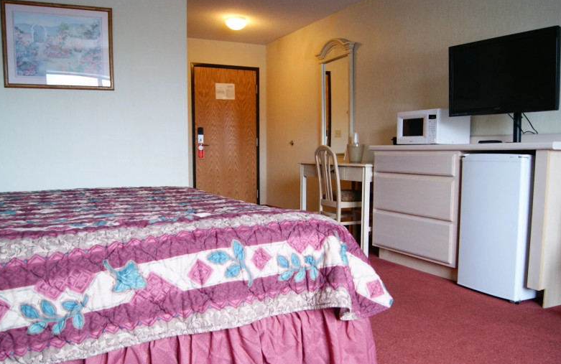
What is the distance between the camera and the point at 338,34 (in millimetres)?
4623

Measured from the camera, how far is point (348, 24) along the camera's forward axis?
447 centimetres

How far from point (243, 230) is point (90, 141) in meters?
2.41

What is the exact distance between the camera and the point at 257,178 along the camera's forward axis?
6.33 metres

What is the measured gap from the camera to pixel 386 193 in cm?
329

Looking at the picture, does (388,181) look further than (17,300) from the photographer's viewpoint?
Yes

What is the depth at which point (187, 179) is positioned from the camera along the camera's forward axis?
11.8 ft

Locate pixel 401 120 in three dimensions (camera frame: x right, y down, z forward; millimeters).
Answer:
(927, -469, 3331)

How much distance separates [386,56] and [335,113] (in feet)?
2.96

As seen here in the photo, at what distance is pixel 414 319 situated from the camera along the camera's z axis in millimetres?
2189

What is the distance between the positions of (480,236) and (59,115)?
2987 mm

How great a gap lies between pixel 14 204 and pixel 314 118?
3.65m

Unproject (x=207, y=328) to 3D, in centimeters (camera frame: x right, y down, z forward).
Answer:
(-20, 41, 121)

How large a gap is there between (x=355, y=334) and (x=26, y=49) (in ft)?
9.91

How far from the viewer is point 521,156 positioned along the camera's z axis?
7.73 ft

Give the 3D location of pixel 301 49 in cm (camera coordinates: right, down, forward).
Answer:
(26, -162, 533)

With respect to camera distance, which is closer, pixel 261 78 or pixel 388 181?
pixel 388 181

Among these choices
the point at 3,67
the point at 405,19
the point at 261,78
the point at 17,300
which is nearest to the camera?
the point at 17,300

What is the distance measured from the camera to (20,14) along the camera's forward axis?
120 inches

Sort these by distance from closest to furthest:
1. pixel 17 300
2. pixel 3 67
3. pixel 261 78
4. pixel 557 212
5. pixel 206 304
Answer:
pixel 17 300
pixel 206 304
pixel 557 212
pixel 3 67
pixel 261 78

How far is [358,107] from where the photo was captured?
14.2 feet

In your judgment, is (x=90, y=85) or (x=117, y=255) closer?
(x=117, y=255)

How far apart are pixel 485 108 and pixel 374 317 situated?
5.14ft
